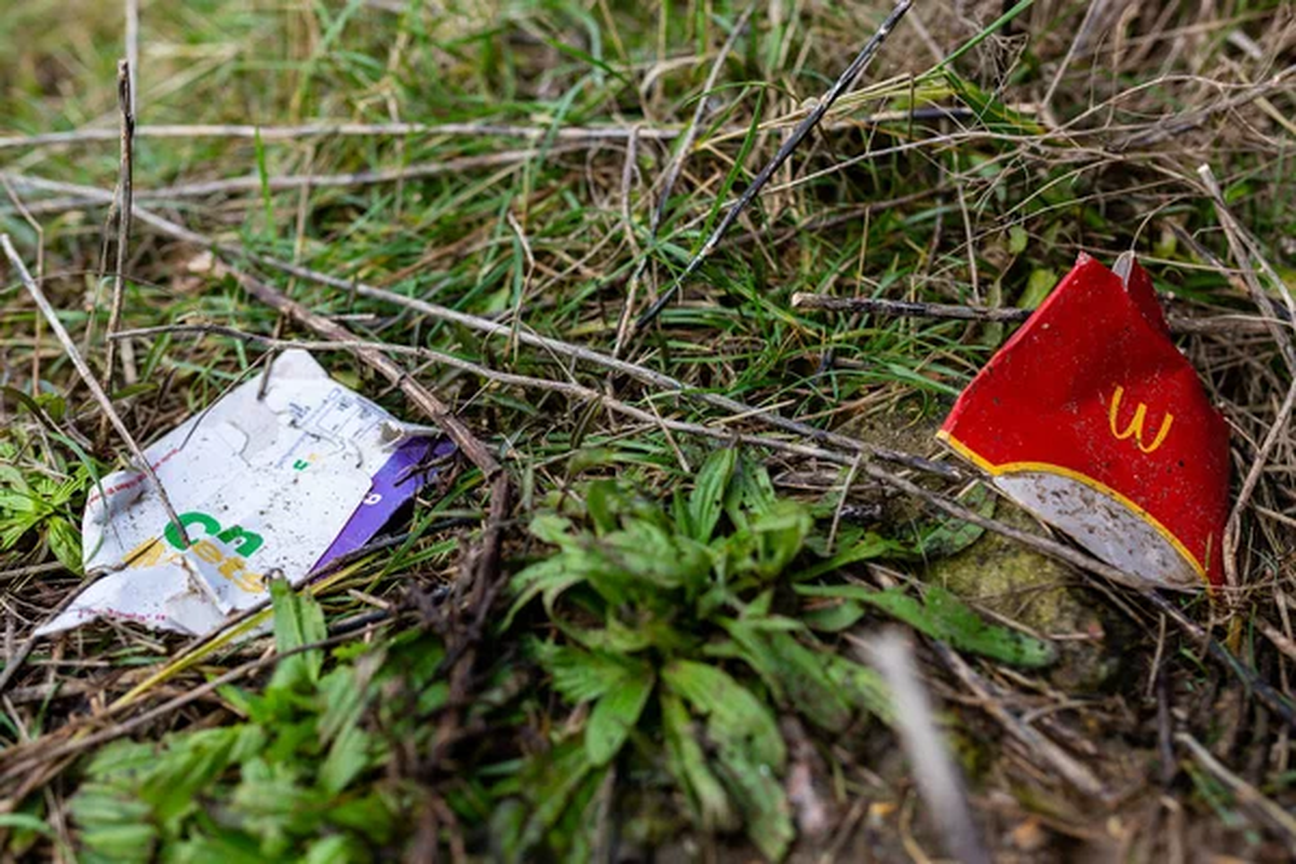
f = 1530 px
Query: Can u tell how long the crumpled white paper wrapper is
In centimetres, please. Round it. Answer in a sentence.
Result: Along its longest axis, the crumpled white paper wrapper measures 16 cm.
Query: Figure out the length of the dead twig @ (536,344). In centimetres, please. Round it. Answer in a sentence.
Result: The real-world length of the dead twig @ (536,344) comes to approximately 34 cm.
Query: Report the point-to-point distance between the broad green leaf @ (947,623) and the red mcdonald's fries carton @ (1107,428). In centimetres, please. Round it. Answer in a sentence.
Result: The vector from the broad green leaf @ (947,623) to the red mcdonald's fries carton @ (1107,428) has a length of 10 cm.
